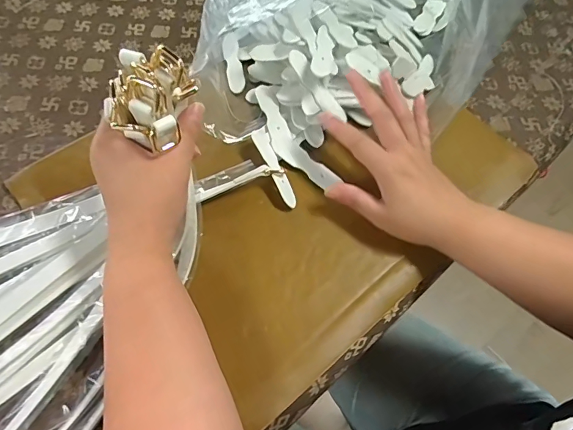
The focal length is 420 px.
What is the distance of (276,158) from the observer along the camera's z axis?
420mm

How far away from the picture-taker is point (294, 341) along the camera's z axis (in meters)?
0.351

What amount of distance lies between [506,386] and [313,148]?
351 millimetres

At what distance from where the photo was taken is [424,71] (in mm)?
494

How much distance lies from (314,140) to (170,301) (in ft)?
0.750

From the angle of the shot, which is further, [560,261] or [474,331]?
[474,331]

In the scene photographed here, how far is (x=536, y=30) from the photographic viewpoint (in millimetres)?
555

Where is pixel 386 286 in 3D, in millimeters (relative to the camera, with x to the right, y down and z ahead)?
(90, 64, 380)

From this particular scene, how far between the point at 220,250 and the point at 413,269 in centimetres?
17.8

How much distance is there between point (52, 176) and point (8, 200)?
0.045 metres

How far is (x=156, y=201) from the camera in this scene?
0.297 metres

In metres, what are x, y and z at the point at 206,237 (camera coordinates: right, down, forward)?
(-0.073, 0.021, 0.384)

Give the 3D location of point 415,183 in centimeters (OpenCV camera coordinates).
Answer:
(11.0, -2.7, 35.8)

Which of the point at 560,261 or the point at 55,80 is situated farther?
the point at 55,80

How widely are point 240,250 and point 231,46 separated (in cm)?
25.8

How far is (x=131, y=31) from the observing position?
0.525m

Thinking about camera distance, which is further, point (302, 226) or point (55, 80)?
point (55, 80)

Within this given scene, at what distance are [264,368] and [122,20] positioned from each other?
46.0 cm

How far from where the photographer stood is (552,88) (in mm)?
504

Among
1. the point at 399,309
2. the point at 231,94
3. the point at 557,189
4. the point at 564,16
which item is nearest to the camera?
the point at 399,309

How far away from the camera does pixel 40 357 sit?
33.5cm

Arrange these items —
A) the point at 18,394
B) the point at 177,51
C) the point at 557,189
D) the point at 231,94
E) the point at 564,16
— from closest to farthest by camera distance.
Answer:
the point at 18,394, the point at 231,94, the point at 177,51, the point at 564,16, the point at 557,189

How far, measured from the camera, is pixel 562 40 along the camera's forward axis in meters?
0.548
